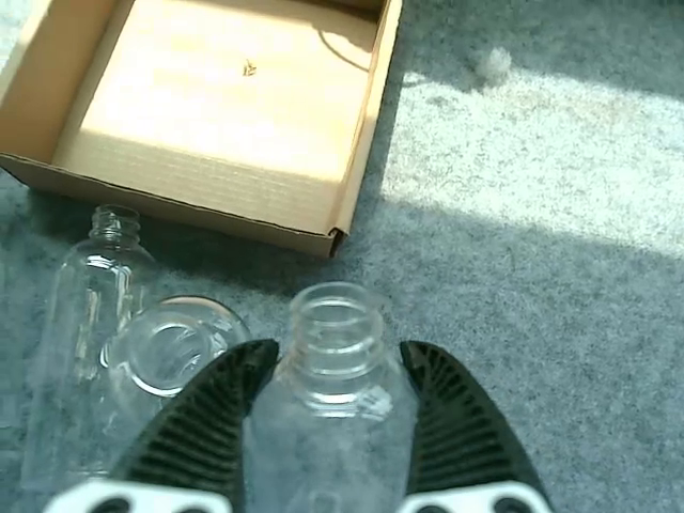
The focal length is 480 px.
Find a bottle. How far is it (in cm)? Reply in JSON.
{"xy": [105, 275], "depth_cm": 22.2}
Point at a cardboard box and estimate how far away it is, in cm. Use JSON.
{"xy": [217, 114], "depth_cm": 24.9}
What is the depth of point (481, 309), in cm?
23.8
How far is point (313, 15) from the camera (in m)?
0.272
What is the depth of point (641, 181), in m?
0.269
